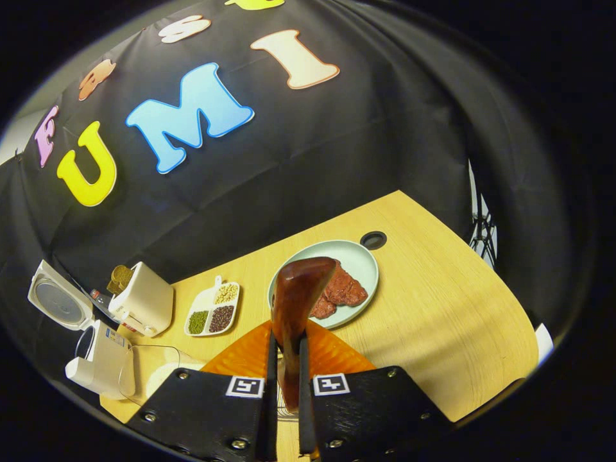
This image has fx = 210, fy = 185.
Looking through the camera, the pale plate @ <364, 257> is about 34cm away.
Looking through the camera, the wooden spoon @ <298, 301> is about 9cm away.
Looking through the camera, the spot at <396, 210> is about 44cm away.
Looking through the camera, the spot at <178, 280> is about 66cm away.
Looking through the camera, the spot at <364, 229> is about 44cm away.
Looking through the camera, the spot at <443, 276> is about 26cm away.
